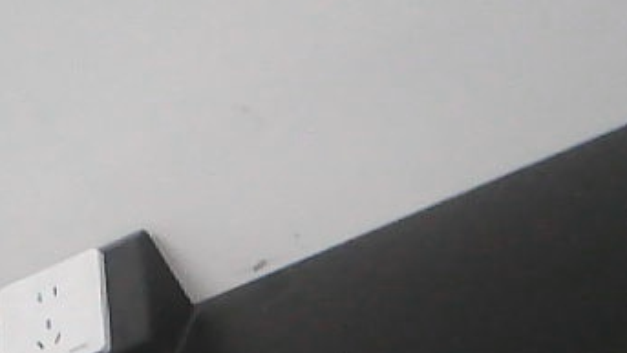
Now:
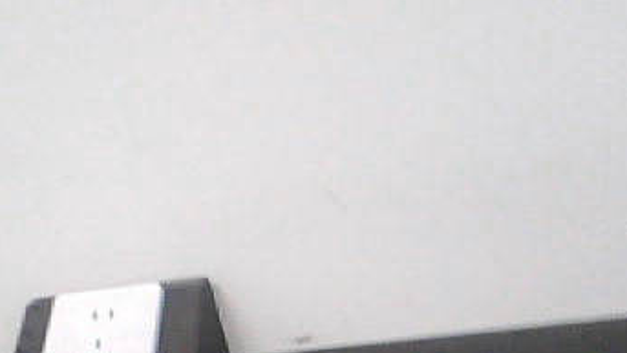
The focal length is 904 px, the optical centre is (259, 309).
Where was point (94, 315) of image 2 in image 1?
[38, 298]
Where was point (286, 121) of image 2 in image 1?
[173, 41]
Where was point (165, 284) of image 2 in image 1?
[103, 247]
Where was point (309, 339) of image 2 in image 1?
[265, 263]
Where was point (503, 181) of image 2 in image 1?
[411, 40]
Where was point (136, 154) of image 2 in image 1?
[34, 120]
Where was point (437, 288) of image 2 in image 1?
[377, 172]
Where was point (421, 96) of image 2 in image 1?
out of view
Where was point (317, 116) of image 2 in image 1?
[202, 26]
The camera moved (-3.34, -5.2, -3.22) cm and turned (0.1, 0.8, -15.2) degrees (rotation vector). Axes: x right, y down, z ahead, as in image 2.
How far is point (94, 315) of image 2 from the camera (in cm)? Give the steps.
Match in image 1: (38, 298)
Lens distortion: small
Corrected for the turn = (38, 298) rotated by (-0.1, -0.8, 15.2) degrees = (35, 240)
Disparity in y = 240 - 315 = -75 px
Pixels from centre = 240 - 309 = -69 px
Depth = (focal length · move down - pixels from centre · move ahead) / disparity = (904 · (-5.2) - (-69) · (-3.22)) / (-75) = (-4700.8 - 222.18) / (-75) = -4922.98 / (-75) = 65.6 cm
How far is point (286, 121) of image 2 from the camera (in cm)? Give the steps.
Match in image 1: (173, 41)
Lens distortion: small
Corrected for the turn = (173, 41) rotated by (-0.1, -0.8, 15.2) degrees = (234, 28)
Disparity in y = 28 - 121 = -93 px
Pixels from centre = 28 - 309 = -281 px
Depth = (focal length · move down - pixels from centre · move ahead) / disparity = (904 · (-5.2) - (-281) · (-3.22)) / (-93) = (-4700.8 - 904.82) / (-93) = -5605.62 / (-93) = 60.3 cm
